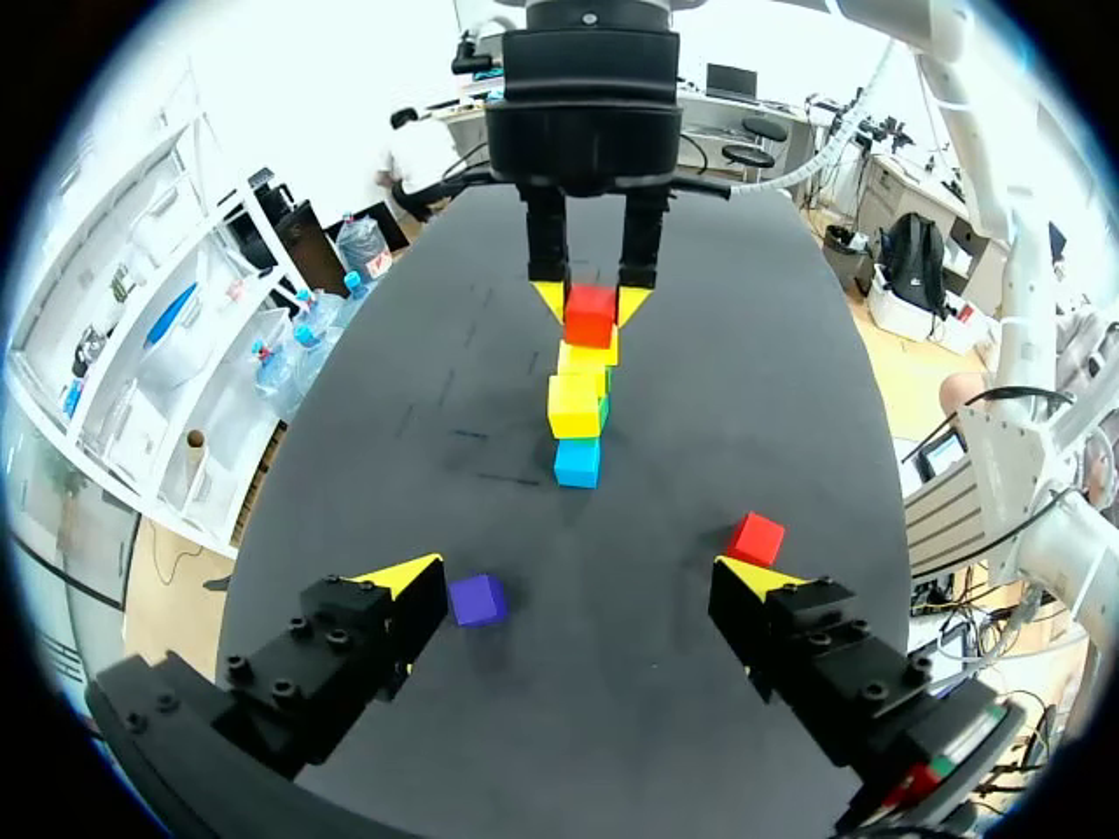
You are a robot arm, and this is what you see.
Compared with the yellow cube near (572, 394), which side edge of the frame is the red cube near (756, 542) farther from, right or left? left
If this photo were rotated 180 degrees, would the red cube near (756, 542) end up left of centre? yes
